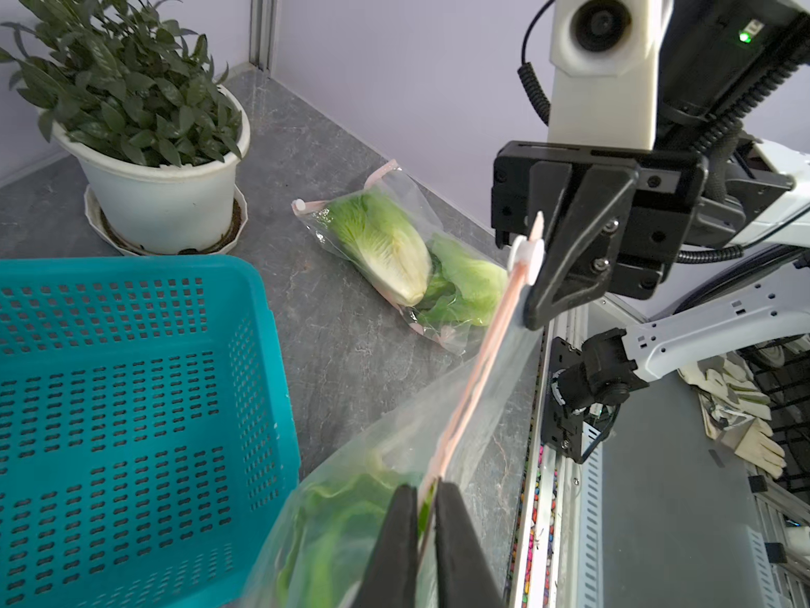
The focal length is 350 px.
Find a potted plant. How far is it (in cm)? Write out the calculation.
Location: (126, 96)
Edge pixels: (75, 155), (207, 51)
Size in the image = sqrt((207 - 75)**2 + (155 - 51)**2) = 168 px
True size ~ 14.5 cm
Depth = focal length * true size / size in the image = 350 * 14.5 / 168 = 30.2 cm
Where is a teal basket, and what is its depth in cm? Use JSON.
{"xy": [109, 461], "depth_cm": 31.5}
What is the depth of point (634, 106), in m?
0.150
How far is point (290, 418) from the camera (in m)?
0.303
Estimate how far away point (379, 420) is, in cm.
44.0
